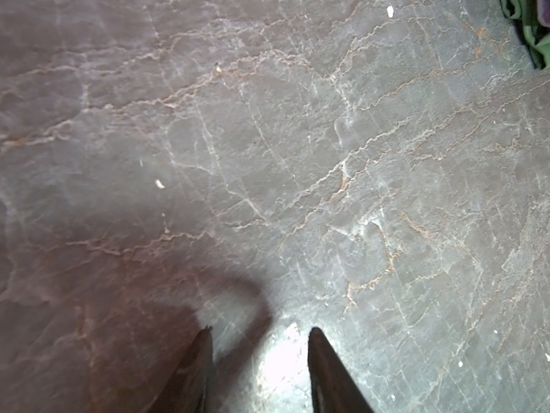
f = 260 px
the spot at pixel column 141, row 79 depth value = 4 in
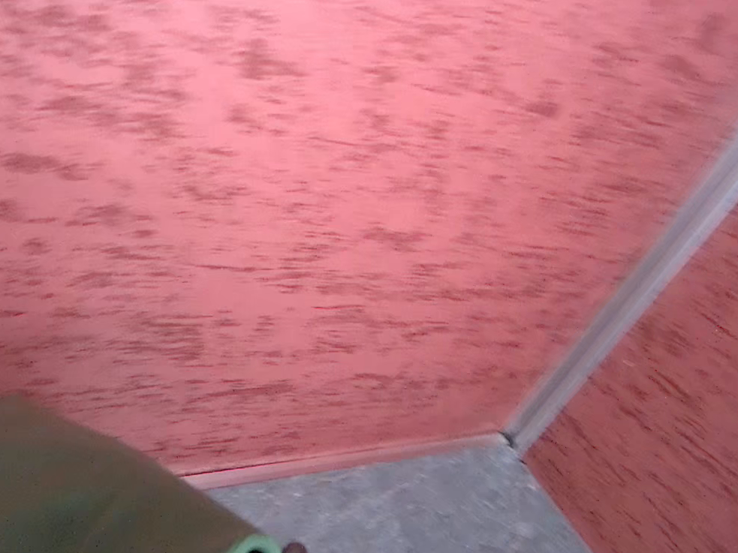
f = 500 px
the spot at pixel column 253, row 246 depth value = 16 in
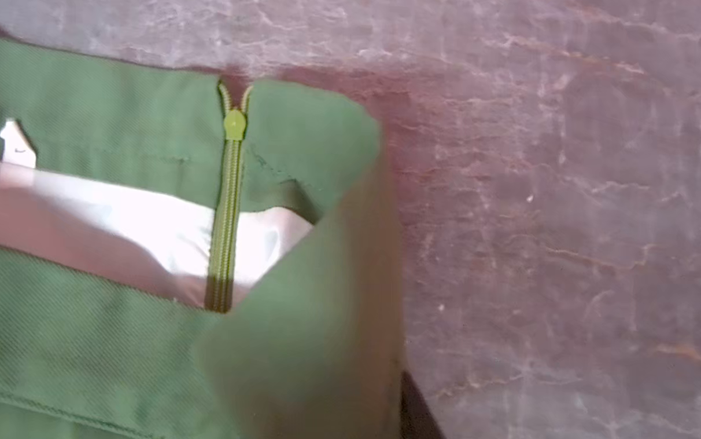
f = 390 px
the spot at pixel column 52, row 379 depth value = 5 in
